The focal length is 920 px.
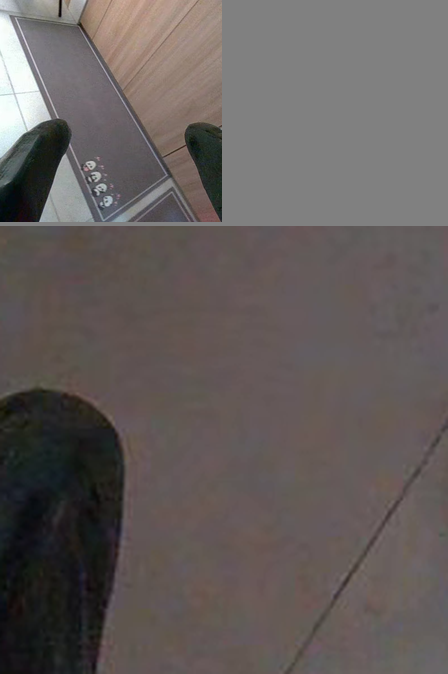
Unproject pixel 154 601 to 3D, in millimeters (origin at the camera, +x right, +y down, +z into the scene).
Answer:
(-51, 109, 685)

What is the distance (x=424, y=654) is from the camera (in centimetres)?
65.1

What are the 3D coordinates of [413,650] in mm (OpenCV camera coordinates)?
(135, 142, 652)

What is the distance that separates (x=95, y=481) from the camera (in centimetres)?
9.1

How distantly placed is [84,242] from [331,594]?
12.03 inches

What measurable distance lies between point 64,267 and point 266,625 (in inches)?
11.63

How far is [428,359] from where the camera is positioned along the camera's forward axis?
61.3 centimetres

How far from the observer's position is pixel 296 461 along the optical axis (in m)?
0.644

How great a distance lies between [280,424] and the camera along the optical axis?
25.27 inches

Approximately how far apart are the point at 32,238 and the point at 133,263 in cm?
7.7

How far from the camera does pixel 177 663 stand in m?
0.691

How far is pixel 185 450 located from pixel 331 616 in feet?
0.521

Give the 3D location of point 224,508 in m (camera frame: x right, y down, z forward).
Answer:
(0.000, 0.041, 0.661)

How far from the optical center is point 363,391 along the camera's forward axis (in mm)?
626

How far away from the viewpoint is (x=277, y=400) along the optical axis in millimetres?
639

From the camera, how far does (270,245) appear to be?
61.9 centimetres

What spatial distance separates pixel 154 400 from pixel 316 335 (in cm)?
12.6
